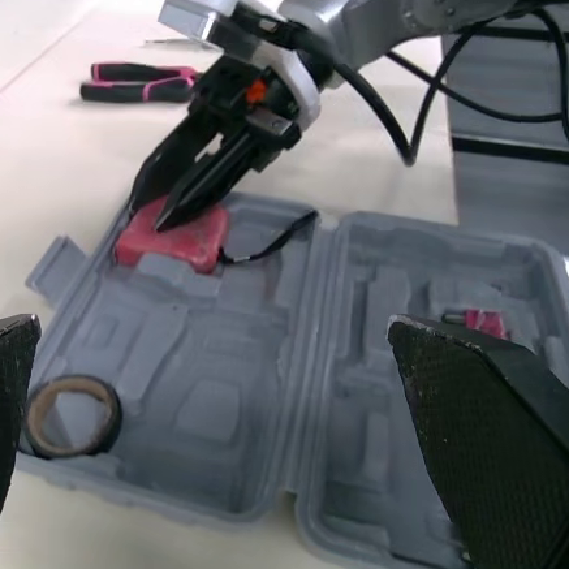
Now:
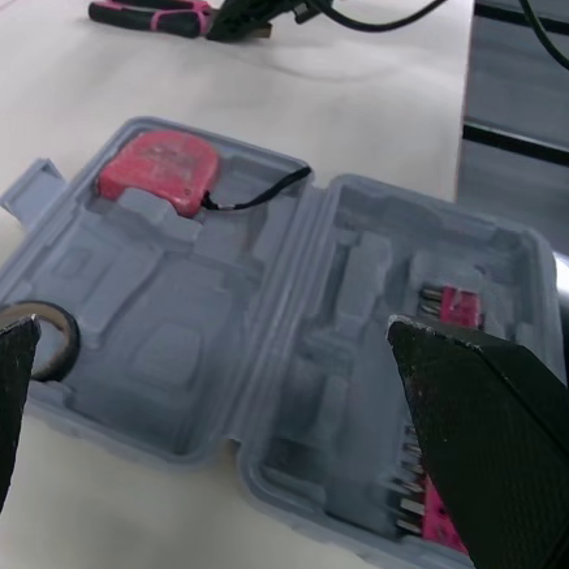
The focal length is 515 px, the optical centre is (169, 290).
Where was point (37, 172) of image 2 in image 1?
[58, 250]
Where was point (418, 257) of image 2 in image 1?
[435, 283]
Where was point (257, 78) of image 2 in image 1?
hidden
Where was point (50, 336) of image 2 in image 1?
[91, 407]
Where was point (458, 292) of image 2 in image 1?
[481, 313]
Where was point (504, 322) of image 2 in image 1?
[530, 337]
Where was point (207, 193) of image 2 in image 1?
[221, 248]
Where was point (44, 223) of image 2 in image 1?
[71, 298]
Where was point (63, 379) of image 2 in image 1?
[110, 449]
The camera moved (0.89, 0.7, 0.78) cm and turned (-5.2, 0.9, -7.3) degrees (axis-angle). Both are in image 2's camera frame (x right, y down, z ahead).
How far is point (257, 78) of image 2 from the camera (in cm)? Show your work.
Same point in image 1: hidden, so can't triangulate
Depth ≈ 39.3 cm
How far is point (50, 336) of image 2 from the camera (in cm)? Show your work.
Same point in image 1: (91, 407)
Lens distortion: small
With the camera's turn undone = (91, 407) rotated by (5.2, -0.9, 7.3) degrees = (73, 348)
Shift in x = 73 − 50 = 23 px
Pixels from centre = 73 − 169 = -96 px
Depth = (focal length × move right − pixels from centre × move ahead) / shift = (515 × 0.89 − (-96) × 0.78) / 23 = (458.35 − (-74.88)) / 23 = 533.23 / 23 = 23.2 cm
